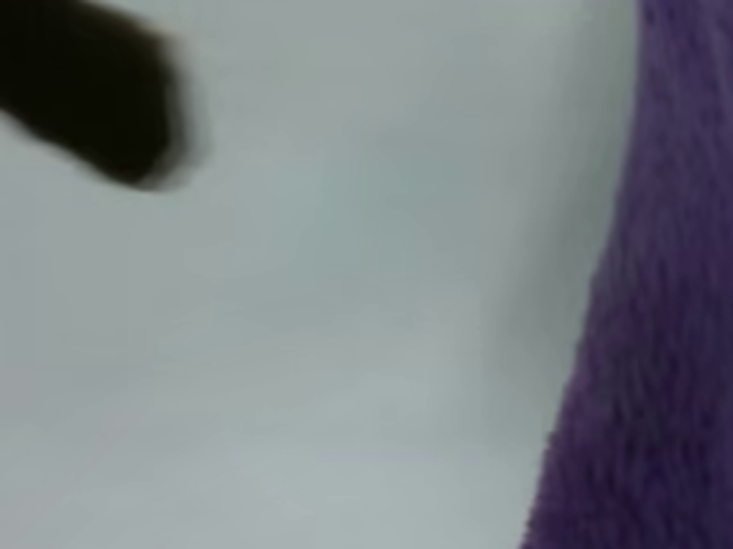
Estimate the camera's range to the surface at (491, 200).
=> The distance from the camera to the surface at (491, 200) is 24 cm.
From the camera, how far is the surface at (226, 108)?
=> The surface at (226, 108) lies at roughly 24 cm from the camera.
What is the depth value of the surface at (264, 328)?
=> The distance from the camera to the surface at (264, 328) is 25 cm.
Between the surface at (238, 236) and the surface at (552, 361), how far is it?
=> As the crow flies, the surface at (552, 361) to the surface at (238, 236) is 5 cm.
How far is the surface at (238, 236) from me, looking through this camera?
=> Measured from the camera, the surface at (238, 236) is 25 cm away.
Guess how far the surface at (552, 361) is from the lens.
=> As far as I can tell, the surface at (552, 361) is 25 cm from the camera.
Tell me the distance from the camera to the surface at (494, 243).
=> The surface at (494, 243) has a depth from the camera of 24 cm.
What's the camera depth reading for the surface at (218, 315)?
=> The camera sees the surface at (218, 315) at a depth of 25 cm.
